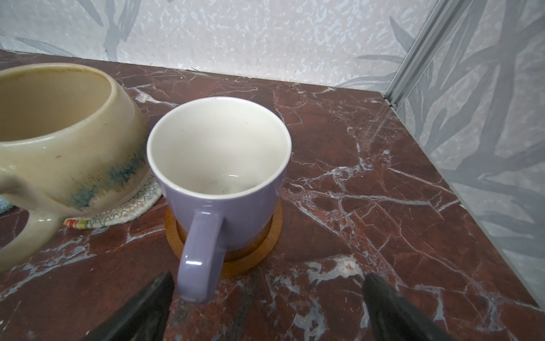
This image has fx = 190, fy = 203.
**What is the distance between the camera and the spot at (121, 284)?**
0.147m.

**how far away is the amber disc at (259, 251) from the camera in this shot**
0.164m.

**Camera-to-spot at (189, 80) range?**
0.345m.

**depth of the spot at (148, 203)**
0.183m.

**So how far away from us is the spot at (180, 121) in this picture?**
0.136m.

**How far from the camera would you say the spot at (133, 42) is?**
0.372m.

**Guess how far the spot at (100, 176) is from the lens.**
0.129m.

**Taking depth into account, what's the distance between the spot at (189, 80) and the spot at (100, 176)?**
0.267m.

